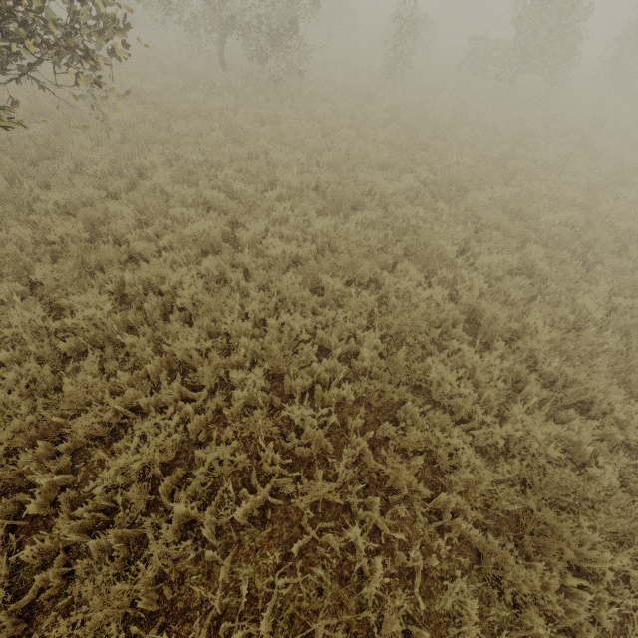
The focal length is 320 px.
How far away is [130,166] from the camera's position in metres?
7.72

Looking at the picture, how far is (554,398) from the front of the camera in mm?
4488

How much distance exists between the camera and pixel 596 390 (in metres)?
4.14

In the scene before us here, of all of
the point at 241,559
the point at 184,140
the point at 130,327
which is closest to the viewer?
the point at 241,559

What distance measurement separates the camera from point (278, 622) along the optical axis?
2.88 meters

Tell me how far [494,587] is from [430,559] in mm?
696

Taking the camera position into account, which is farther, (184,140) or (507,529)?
(184,140)

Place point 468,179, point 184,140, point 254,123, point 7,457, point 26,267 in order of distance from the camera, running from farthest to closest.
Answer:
point 254,123 > point 184,140 > point 468,179 > point 26,267 > point 7,457

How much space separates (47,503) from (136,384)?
1.41 m

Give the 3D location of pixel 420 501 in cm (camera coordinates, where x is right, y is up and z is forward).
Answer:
(115, -209, 364)

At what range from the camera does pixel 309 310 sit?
5320mm

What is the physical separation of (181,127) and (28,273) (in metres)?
7.15

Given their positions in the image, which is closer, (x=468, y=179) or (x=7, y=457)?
(x=7, y=457)

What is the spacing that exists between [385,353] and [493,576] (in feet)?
9.15

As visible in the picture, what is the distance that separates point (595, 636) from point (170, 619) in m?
3.92

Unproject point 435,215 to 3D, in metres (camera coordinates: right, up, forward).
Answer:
(2.74, 2.43, 7.52)

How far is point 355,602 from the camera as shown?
3012mm

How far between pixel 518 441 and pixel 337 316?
281 cm

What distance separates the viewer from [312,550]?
3256 millimetres

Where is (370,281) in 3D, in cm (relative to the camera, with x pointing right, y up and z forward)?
(100, 72, 618)

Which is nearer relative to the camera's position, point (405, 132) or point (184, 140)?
point (184, 140)

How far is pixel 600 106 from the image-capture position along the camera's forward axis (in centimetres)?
1695

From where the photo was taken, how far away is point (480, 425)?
14.2 feet
